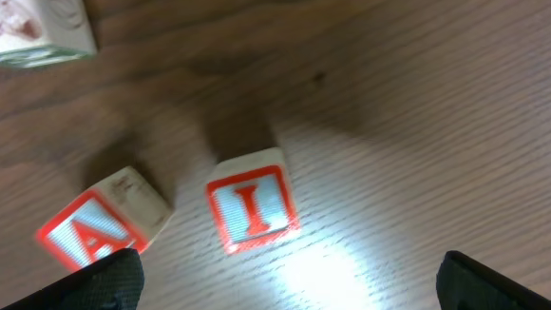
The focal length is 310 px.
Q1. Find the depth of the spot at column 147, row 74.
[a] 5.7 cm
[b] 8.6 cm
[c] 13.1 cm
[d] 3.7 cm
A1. c

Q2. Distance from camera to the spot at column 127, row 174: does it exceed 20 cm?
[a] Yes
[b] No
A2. b

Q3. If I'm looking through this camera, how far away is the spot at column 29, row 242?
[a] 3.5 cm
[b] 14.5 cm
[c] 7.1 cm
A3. b

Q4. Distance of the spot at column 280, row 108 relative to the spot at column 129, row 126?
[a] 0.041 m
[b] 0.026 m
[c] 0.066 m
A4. c

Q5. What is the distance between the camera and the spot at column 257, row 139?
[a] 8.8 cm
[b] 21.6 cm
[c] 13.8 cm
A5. c

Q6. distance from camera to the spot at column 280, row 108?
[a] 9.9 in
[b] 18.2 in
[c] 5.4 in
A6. c

